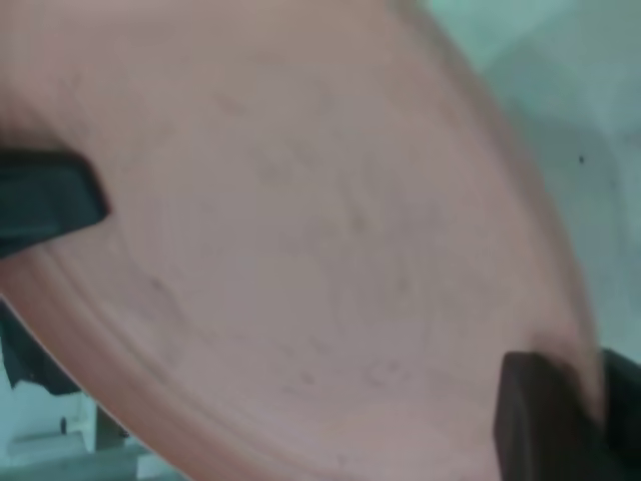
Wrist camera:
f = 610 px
the spot at pixel 489,64 vs the spot at pixel 29,374 closest: The spot at pixel 489,64
depth reading for the spot at pixel 534,56: 0.234m
estimated depth of the spot at pixel 592,109: 0.212m
foreground pick, the spot at pixel 570,116 vs the spot at pixel 610,413: The spot at pixel 610,413
the spot at pixel 537,393 depth from viewpoint: 0.105m
